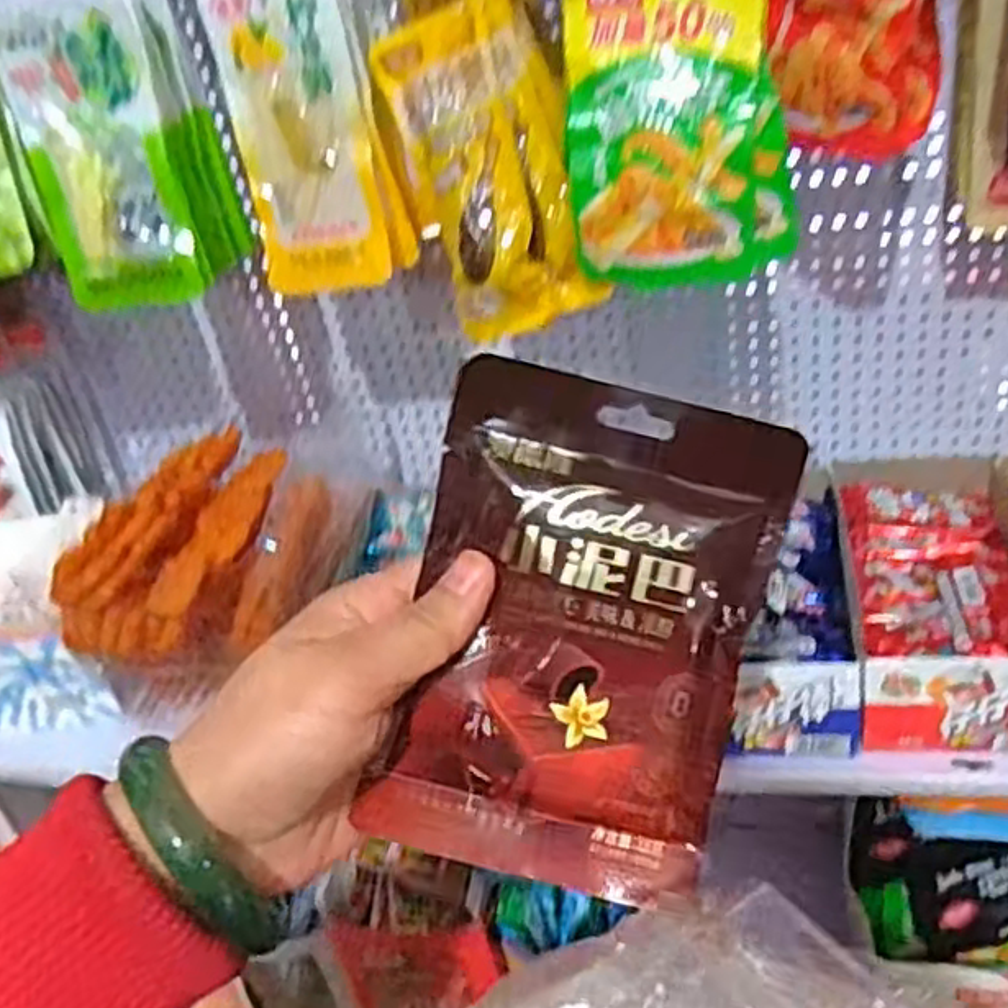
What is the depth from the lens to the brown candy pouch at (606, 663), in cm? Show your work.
Edges: (636, 388), (513, 875)
Real size across the line of sight ≈ 16.0 cm
Size in the image = sqrt((636 - 513)^2 + (875 - 388)^2) = 502 px
Focal length ≈ 1010 px
Depth = focal length * real size / size in the image = 1010 * 16.0 / 502 = 32.2 cm
